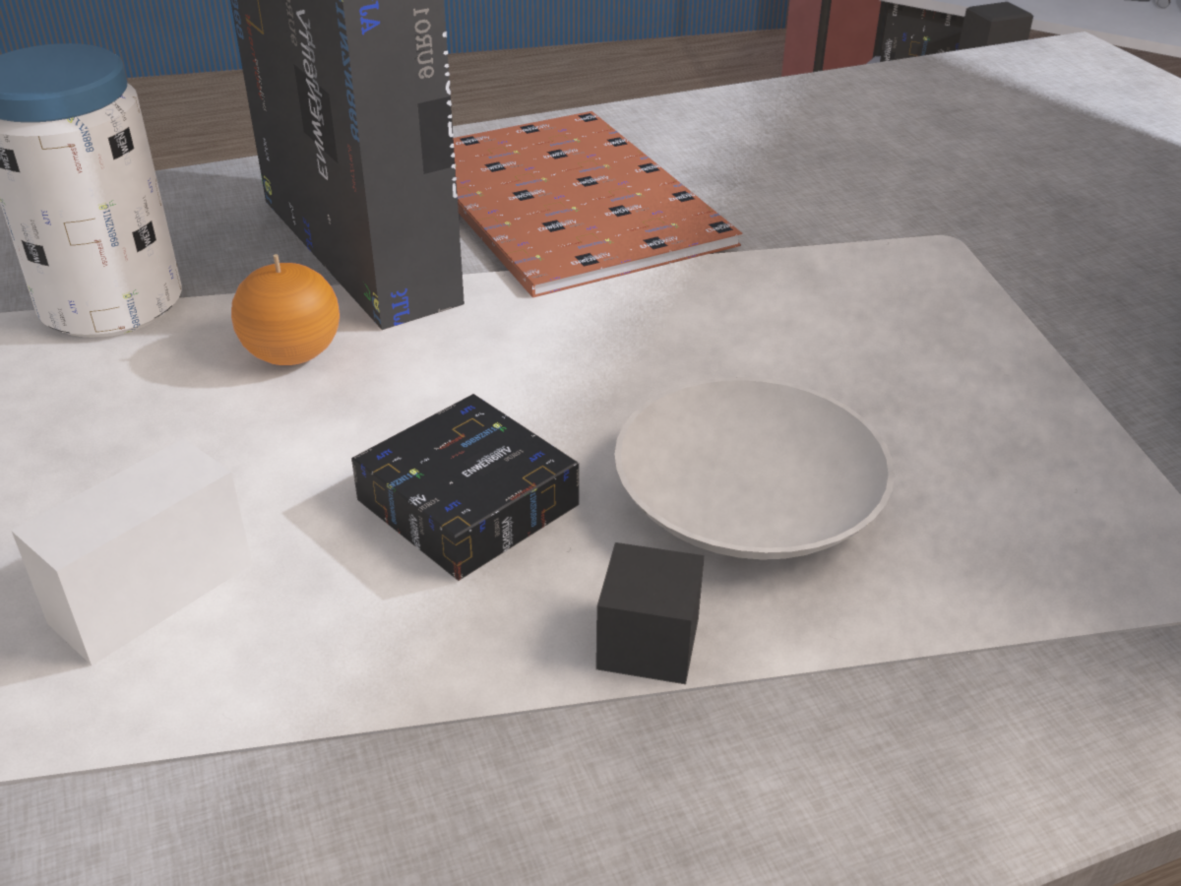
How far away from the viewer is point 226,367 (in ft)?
2.269

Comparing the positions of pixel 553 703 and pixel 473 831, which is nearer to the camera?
pixel 473 831

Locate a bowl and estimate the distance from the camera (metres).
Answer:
[754,467], 0.618 metres

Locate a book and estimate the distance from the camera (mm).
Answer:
(578, 204), 833 mm

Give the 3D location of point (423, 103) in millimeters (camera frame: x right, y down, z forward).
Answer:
(-91, -185, 657)

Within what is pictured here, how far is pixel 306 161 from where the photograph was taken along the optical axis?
740 mm

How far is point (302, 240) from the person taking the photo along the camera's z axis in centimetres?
80.4

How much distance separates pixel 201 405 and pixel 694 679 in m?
0.323

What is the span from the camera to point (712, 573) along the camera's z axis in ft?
1.845

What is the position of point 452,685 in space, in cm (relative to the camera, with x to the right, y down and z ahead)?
(-5.8, 10.2, 50.8)

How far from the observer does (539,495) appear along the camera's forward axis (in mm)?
571

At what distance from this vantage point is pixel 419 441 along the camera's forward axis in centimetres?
59.3

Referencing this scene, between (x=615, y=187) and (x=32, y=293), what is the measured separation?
38.6cm

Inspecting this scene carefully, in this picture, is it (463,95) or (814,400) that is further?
(463,95)

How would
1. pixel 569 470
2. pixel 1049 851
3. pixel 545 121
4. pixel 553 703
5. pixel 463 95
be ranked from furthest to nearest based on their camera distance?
pixel 463 95 > pixel 545 121 > pixel 569 470 > pixel 553 703 > pixel 1049 851

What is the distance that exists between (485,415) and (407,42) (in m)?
0.203

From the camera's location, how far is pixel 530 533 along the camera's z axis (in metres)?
0.580

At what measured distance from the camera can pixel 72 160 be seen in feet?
2.111

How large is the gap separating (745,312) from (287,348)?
27.5cm
